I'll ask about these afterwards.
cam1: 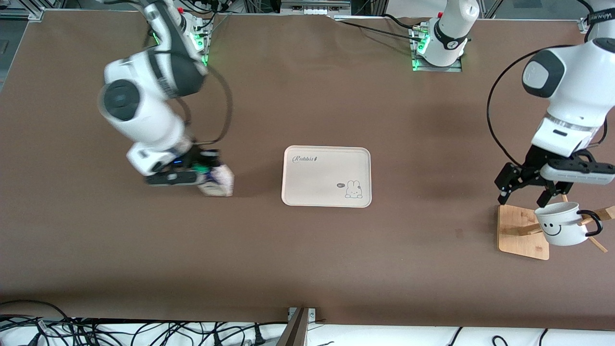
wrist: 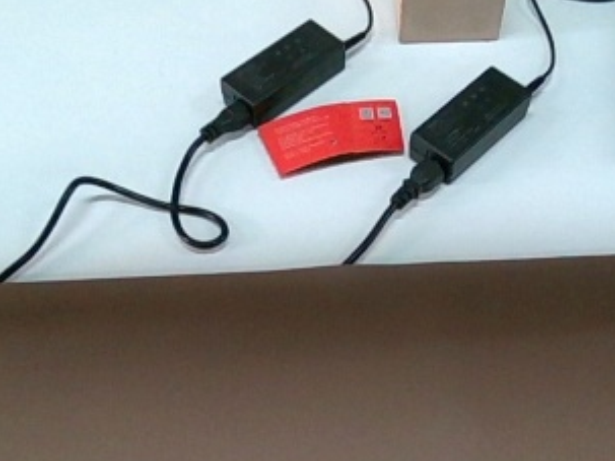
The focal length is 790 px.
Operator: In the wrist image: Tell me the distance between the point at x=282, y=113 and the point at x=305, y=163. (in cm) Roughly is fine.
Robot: 7
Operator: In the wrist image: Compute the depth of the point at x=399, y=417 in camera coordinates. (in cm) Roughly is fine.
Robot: 53
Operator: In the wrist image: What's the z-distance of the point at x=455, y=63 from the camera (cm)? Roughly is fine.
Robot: 74
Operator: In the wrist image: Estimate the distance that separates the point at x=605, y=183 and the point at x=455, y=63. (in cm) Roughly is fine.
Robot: 18
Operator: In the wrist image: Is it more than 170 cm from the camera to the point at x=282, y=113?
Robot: No.
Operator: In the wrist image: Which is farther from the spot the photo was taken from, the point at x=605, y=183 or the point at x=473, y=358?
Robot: point at x=605, y=183
